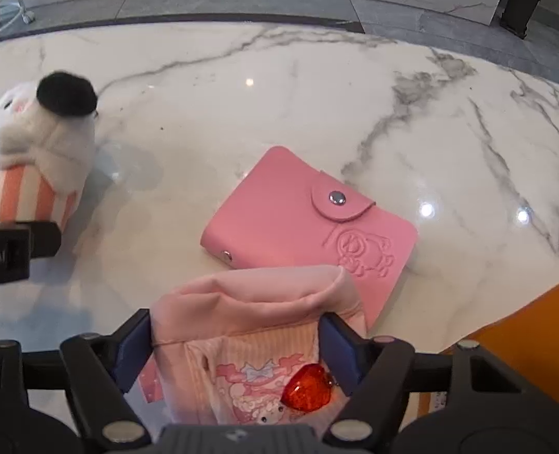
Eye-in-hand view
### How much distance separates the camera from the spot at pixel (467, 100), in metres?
0.328

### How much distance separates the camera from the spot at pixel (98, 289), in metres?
0.205

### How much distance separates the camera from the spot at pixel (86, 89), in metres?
0.182

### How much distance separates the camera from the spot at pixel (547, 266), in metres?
0.244

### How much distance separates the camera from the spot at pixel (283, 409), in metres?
0.124

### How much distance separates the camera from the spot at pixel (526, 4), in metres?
1.194

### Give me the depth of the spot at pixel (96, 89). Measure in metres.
0.289

